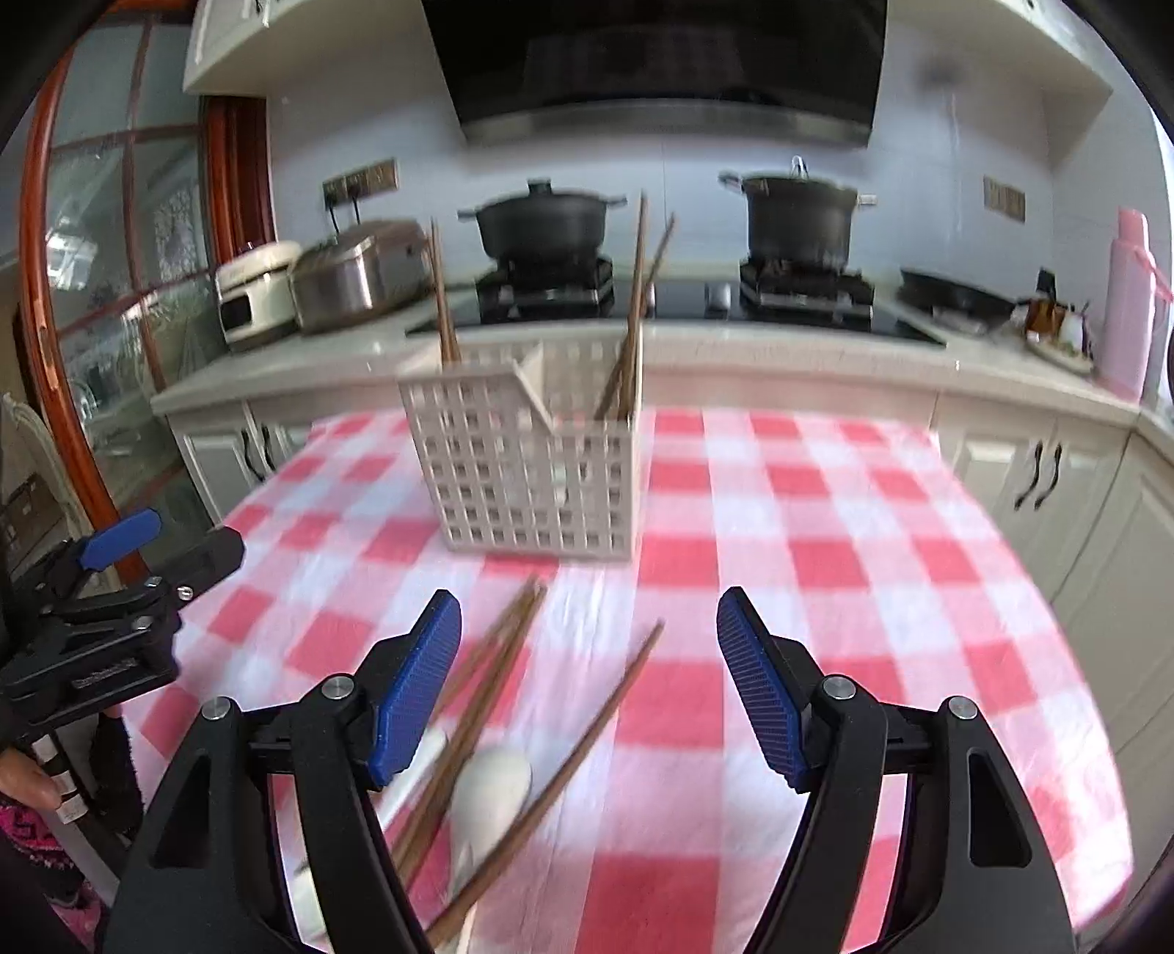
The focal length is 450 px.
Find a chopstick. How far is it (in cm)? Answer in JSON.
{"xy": [413, 842], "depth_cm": 15.1}
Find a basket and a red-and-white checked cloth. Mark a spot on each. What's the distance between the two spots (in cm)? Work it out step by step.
Basket: pixel (519, 465), depth ≈ 28.0 cm
Red-and-white checked cloth: pixel (845, 528), depth ≈ 33.0 cm
Difference in the image plane ≈ 25.8 cm
Depth difference = 33.0 - 28.0 = 5.0 cm
Total distance = √(difference in the image plane² + depth difference²) = √(25.8² + 5.0²) = 26.3 cm
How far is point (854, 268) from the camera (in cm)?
88.3
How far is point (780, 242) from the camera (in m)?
0.614
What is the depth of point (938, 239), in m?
0.772
